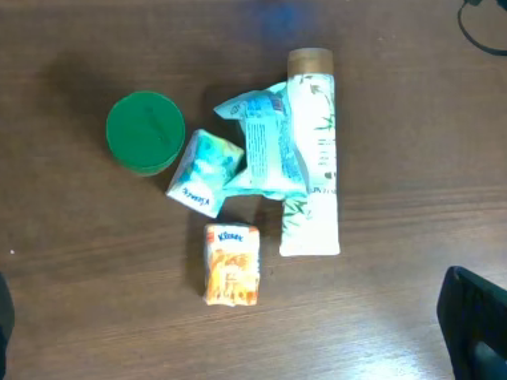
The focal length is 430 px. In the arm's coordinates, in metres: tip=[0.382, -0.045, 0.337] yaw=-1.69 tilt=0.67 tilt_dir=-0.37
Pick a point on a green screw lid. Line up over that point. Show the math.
Green screw lid: pixel (145, 128)
Spot straight below the gripper: (162, 240)
Error right in the picture: about -0.020 m
Error up in the picture: about 0.095 m
Picture right, in the arm's axes = (cos(yaw), sin(yaw)) = (cos(-1.69), sin(-1.69)) = (-0.119, -0.993)
Picture up, in the arm's axes = (-sin(yaw), cos(yaw)) = (0.993, -0.119)
Move = error right * picture right + error up * picture up = -0.020 * (-0.119, -0.993) + 0.095 * (0.993, -0.119) = (0.097, 0.009) m
Goal = tip + move = (0.382, -0.045) + (0.097, 0.009) = (0.479, -0.036) m
Length of the move = sqrt(0.097^2 + 0.009^2) = 0.097 m
Lined up before the move (within 0.02 m)? 0.097 >= 0.02, so no
